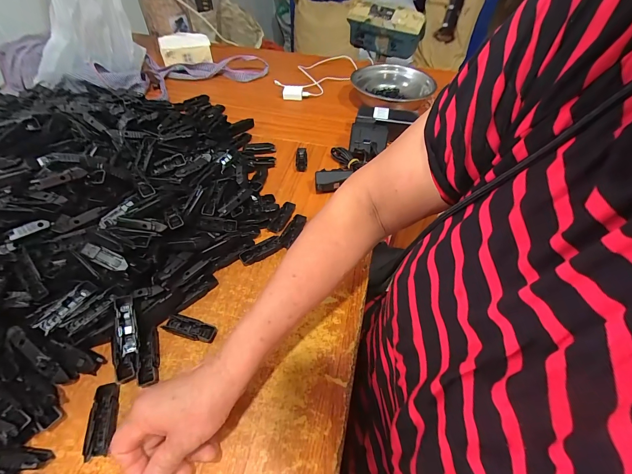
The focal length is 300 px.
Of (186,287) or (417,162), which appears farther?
(186,287)

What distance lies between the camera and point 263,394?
1.108 ft

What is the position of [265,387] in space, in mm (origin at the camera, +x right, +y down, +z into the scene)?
(-58, 170, 342)

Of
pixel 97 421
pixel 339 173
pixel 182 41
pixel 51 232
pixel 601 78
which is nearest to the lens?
pixel 601 78

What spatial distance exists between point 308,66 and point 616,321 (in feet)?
3.092

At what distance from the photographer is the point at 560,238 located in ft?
0.505

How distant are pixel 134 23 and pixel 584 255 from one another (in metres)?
1.311

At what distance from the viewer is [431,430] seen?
0.210 m

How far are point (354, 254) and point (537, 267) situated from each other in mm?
173

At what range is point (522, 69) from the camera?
171mm

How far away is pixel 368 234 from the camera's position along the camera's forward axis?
323 millimetres

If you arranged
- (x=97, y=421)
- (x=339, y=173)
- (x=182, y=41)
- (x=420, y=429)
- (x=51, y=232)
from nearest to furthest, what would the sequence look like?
(x=420, y=429)
(x=97, y=421)
(x=51, y=232)
(x=339, y=173)
(x=182, y=41)

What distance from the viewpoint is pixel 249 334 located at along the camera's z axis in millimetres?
281

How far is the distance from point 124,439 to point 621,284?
0.358 meters

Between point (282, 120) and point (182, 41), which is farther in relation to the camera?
point (182, 41)

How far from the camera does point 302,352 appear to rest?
36.9cm

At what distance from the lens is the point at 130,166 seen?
47.5 cm

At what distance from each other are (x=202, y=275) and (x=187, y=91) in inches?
24.01

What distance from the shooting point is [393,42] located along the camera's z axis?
3.332 ft

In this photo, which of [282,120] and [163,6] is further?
[163,6]

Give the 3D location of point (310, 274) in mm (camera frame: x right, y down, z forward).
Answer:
(-6, 37, 304)

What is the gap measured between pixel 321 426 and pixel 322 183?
1.167 feet

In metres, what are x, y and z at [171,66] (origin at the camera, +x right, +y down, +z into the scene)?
(-0.406, -0.477, 0.849)
